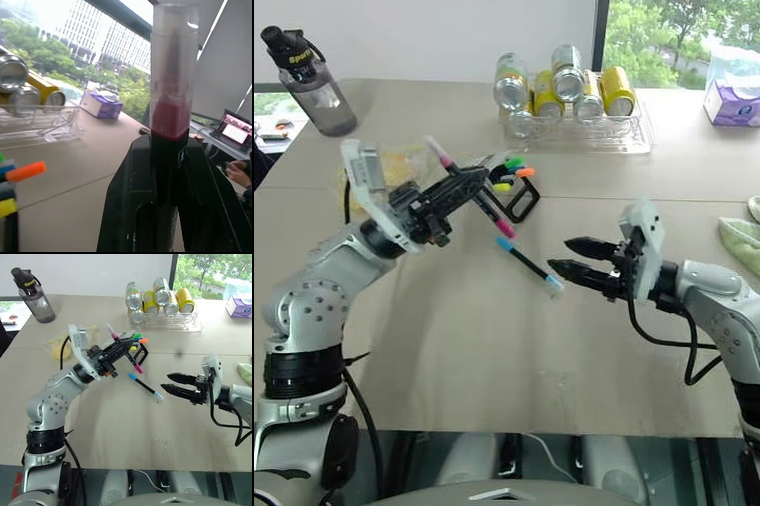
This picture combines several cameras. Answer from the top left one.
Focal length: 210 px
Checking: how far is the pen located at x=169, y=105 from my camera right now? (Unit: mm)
Roughly 62 mm
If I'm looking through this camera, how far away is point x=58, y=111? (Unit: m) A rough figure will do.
Roughly 0.42 m
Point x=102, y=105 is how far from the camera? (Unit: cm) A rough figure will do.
Roughly 65 cm
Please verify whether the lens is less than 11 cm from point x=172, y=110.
Yes
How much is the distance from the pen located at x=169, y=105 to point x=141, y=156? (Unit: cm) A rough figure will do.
Roughly 2 cm
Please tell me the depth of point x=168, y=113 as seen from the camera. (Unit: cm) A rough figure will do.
Roughly 6 cm
